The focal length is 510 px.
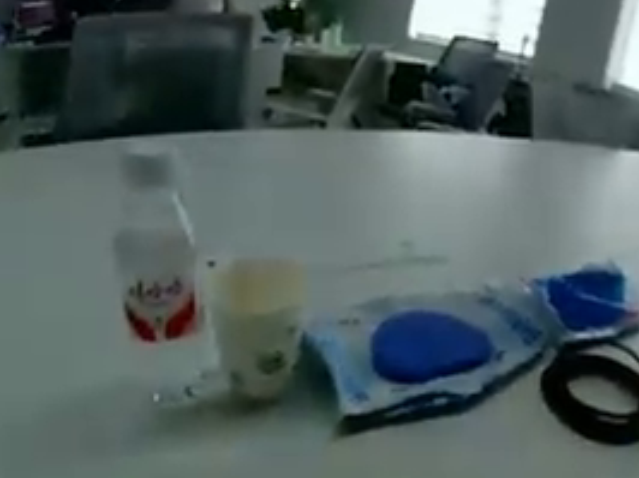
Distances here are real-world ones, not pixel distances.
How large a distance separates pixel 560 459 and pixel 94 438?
0.33 meters

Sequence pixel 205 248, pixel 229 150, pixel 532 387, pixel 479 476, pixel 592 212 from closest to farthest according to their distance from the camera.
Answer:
pixel 479 476
pixel 532 387
pixel 205 248
pixel 592 212
pixel 229 150

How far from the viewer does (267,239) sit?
1.897 feet

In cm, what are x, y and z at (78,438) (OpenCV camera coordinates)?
(-18.6, 13.5, 32.3)

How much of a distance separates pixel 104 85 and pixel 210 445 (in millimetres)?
1024

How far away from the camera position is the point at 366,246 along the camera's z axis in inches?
22.25

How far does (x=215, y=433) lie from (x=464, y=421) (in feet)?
0.58

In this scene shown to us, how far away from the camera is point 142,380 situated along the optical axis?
378 mm

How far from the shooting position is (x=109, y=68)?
1094 mm

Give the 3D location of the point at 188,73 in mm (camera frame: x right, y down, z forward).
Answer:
(-322, -377, 1123)

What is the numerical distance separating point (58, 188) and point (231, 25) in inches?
23.36

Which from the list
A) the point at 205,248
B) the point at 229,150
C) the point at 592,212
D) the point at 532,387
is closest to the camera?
the point at 532,387

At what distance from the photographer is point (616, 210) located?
0.69 meters

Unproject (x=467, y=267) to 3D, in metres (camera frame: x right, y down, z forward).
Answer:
(0.156, 0.031, 0.524)

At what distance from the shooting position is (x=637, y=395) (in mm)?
338

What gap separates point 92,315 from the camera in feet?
1.48

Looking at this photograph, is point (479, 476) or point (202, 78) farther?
point (202, 78)

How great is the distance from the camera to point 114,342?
0.42 m

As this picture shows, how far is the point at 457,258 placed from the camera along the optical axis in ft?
1.77

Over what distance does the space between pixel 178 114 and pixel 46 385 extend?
87.0 centimetres

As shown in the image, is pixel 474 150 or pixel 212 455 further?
pixel 474 150

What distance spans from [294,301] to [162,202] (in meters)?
0.11

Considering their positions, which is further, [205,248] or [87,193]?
[87,193]
